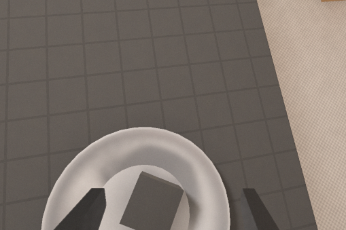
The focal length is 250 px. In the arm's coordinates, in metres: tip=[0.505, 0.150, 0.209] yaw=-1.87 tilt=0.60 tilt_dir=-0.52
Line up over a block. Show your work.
Block: at (152, 206)
Where the gripper would land if it went straight down: (164, 177)
Offset right in the picture ≈ -0.011 m
Offset up in the picture ≈ -0.019 m
Picture right, in the arm's axes = (cos(yaw), sin(yaw)) = (cos(-1.87), sin(-1.87)) = (-0.295, -0.956)
Picture up, in the arm's axes = (-sin(yaw), cos(yaw)) = (0.956, -0.295)
Move = offset right × picture right + offset up × picture up = -0.011 × (-0.295, -0.956) + (-0.019) × (0.956, -0.295) = (-0.015, 0.016) m
Target = tip + move = (0.505, 0.150) + (-0.015, 0.016) = (0.490, 0.166) m
Distance to move = √((-0.015)² + 0.016²) = 0.022 m
Lined up to begin with (within 0.02 m)? 0.022 ≥ 0.02, so no
